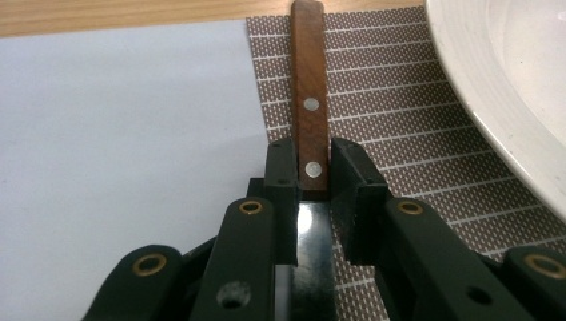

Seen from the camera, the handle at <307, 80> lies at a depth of 10.6 cm.
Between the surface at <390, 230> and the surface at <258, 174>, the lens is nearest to the surface at <390, 230>.
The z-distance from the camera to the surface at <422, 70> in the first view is 13.9 cm.
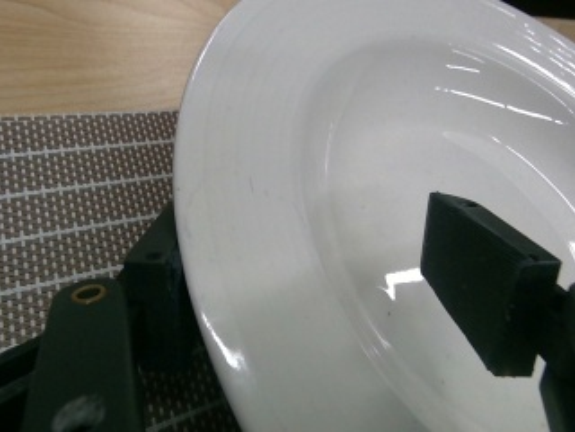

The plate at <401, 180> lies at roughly 13.7 cm from the camera.
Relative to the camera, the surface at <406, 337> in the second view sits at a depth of 10.7 cm.
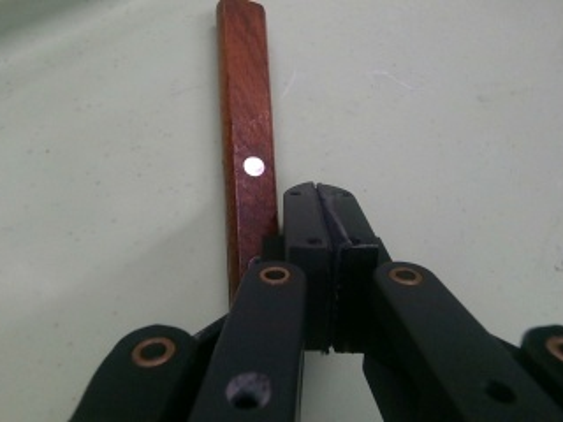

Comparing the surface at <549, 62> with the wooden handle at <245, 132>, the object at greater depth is the surface at <549, 62>.
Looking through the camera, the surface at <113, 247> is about 9.7 cm away.
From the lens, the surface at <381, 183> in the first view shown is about 7.5 cm away.
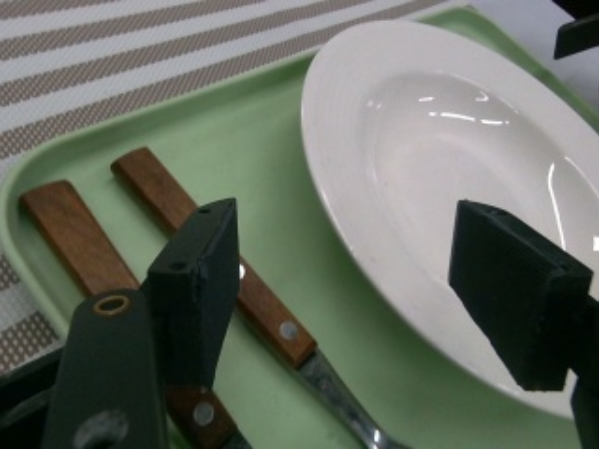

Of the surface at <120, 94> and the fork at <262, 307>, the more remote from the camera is the surface at <120, 94>.
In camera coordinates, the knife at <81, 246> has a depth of 12.7 cm.
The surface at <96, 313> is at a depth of 6.5 cm.
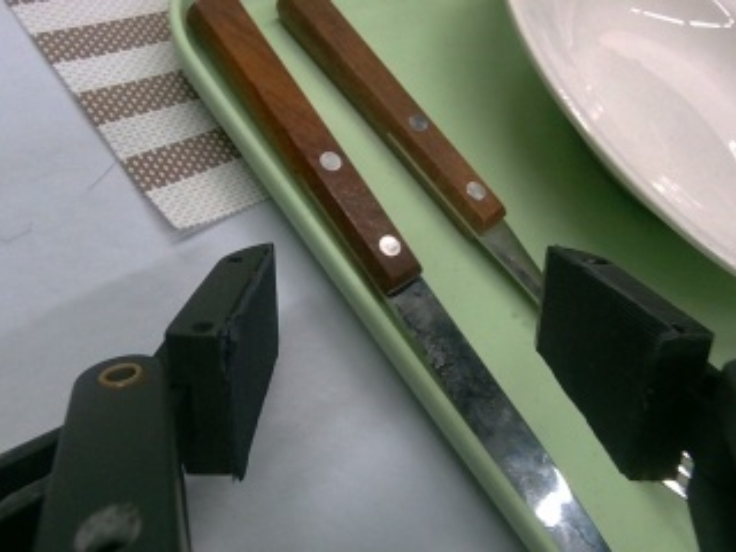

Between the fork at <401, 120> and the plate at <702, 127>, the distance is 16.0 cm.
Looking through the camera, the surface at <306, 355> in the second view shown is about 7.2 cm away.
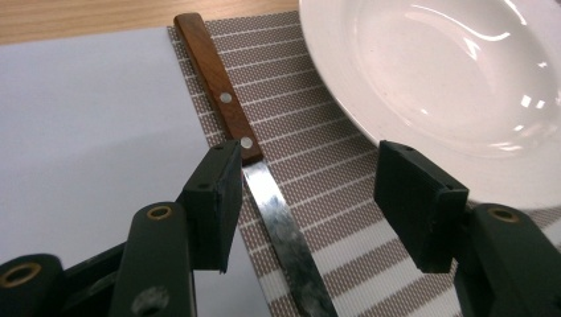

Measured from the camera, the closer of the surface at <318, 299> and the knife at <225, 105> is the surface at <318, 299>.
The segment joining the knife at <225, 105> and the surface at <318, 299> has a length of 10.8 cm.
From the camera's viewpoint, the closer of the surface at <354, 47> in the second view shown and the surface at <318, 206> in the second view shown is the surface at <318, 206> in the second view shown.
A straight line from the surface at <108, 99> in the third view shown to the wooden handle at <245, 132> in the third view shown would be 4.1 cm long.
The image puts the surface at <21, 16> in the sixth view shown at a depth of 17.6 cm.
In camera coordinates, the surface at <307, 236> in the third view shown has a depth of 7.9 cm.
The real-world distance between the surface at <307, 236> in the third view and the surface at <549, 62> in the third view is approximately 17.8 cm.
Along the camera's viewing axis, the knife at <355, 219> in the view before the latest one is 12.7 cm out.
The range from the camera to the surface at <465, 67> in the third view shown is 16.3 cm.
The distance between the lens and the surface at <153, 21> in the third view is 12.4 cm.
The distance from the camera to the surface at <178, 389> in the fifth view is 6.8 cm.
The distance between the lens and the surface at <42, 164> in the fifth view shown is 11.8 cm.
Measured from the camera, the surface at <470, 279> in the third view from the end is 9.4 cm away.
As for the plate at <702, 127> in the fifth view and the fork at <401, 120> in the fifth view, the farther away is the plate.
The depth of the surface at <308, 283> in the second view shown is 8.2 cm.
